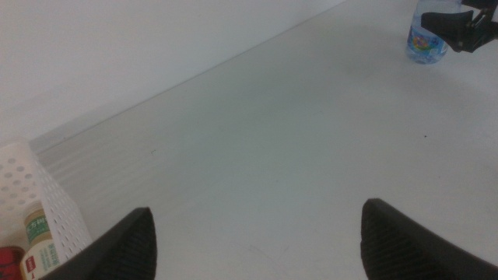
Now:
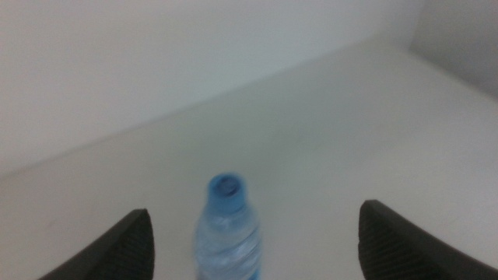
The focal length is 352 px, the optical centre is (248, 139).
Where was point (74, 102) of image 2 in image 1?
[152, 53]
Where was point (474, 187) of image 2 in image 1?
out of view
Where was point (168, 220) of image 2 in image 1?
[241, 145]
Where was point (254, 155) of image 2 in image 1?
[308, 86]
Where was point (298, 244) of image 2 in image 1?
[352, 157]
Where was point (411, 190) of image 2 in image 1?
[457, 106]
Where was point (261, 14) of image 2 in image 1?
out of view
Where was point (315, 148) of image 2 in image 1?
[365, 75]
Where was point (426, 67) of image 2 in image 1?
out of view
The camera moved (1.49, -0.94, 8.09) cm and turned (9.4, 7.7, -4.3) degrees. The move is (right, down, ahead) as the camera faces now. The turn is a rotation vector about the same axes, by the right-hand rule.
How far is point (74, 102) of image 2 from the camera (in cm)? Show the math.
Same point in image 1: (152, 53)
Lens distortion: small
Corrected for the turn = (152, 53) rotated by (-9.4, -7.7, 4.3) degrees = (107, 101)
Parallax in x = 107 - 74 = 33 px
Pixels from centre = 107 - 248 = -141 px
Depth = (focal length · move right - pixels from centre · move ahead) / parallax = (352 · 1.49 - (-141) · 8.09) / 33 = (524.48 - (-1140.69)) / 33 = 1665.17 / 33 = 50.5 cm
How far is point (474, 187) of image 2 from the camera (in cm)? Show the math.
Same point in image 1: out of view, so can't triangulate
Estimated depth ≈ 48.0 cm
